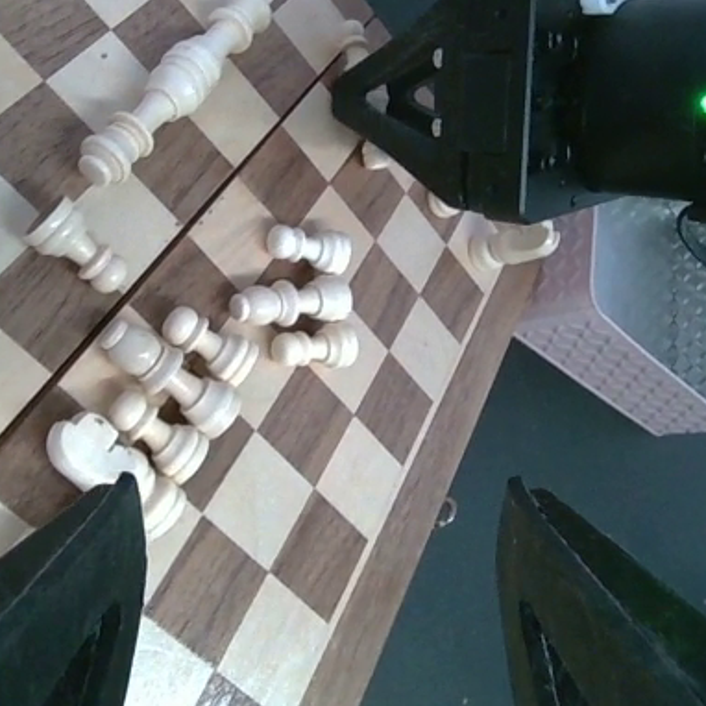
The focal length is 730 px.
The alignment correction needed for the small cream wooden pawn seen at (x=60, y=233) in the gripper's own frame is 2.7 inches left and 0.0 inches up.
The axial distance from the jaws to the small cream wooden pawn seen at (x=60, y=233) is 3.9 inches.
